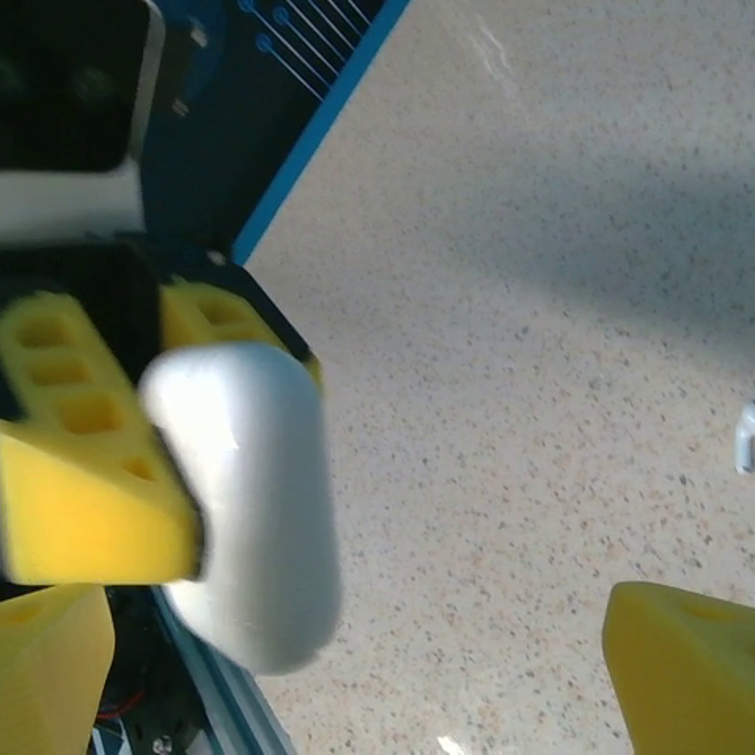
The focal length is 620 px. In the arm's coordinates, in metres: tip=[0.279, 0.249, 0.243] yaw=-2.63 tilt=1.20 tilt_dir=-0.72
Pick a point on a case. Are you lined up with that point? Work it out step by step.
Case: pixel (254, 504)
Going straight down, the gripper lands at: (744, 731)
Error right in the image ~ -0.010 m
Error up in the image ~ 0.016 m
Image right, in the arm's axes = (cos(yaw), sin(yaw)) = (cos(-2.63), sin(-2.63)) = (-0.872, -0.490)
Image up, in the arm's axes = (-sin(yaw), cos(yaw)) = (0.490, -0.872)
Move = error right * image right + error up * image up = -0.010 * (-0.872, -0.490) + 0.016 * (0.490, -0.872) = (0.017, -0.009) m
Target = tip + move = (0.279, 0.249) + (0.017, -0.009) = (0.296, 0.240) m
Length of the move = sqrt(0.017**2 + (-0.009)**2) = 0.019 m
Lined up (within 0.02 m)? 0.019 < 0.02, so yes
